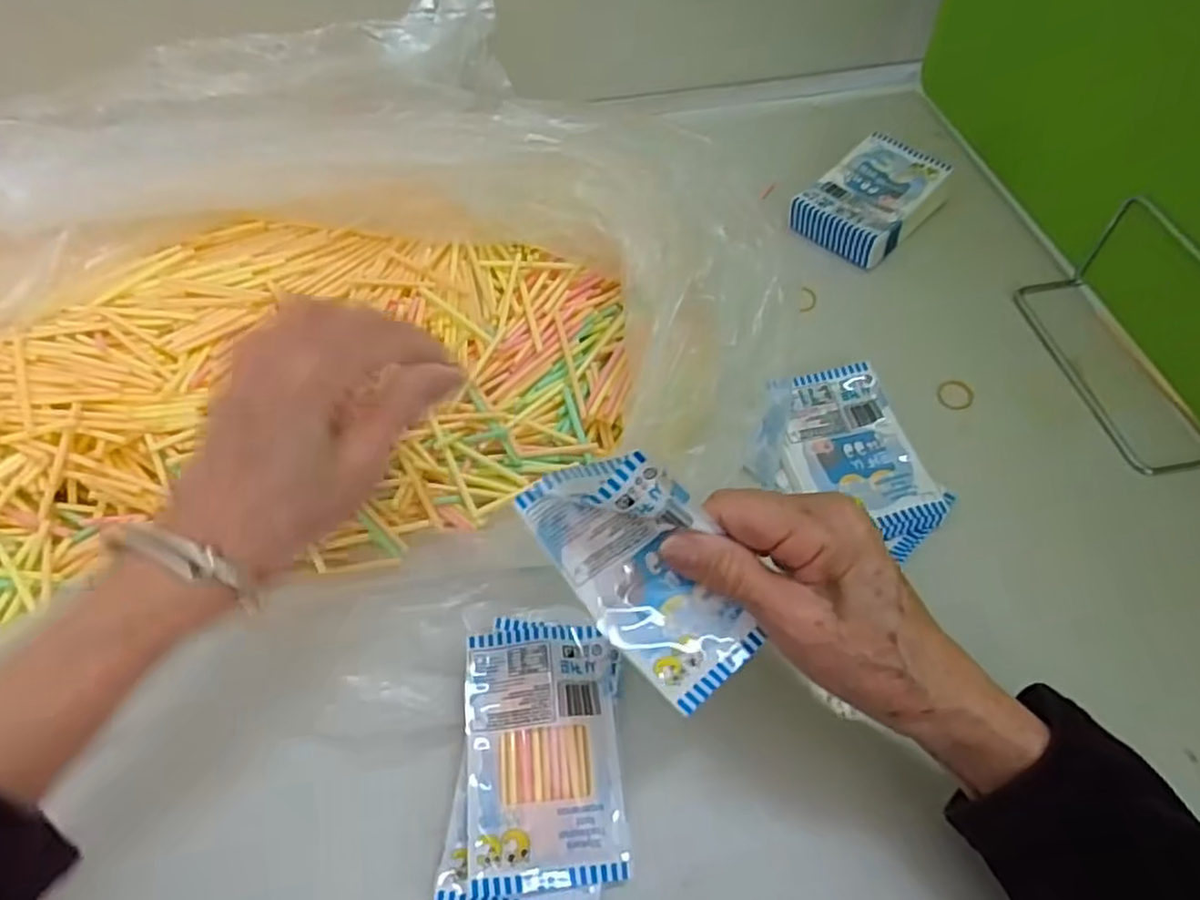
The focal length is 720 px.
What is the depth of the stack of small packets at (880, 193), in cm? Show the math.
Endpoints: (819, 246), (920, 152)
Real size ≈ 9.9 cm
Size in pixels = sqrt((920 - 819)^2 + (246 - 152)^2) = 138 px
Depth = focal length * real size / size in pixels = 720 * 9.9 / 138 = 51.7 cm
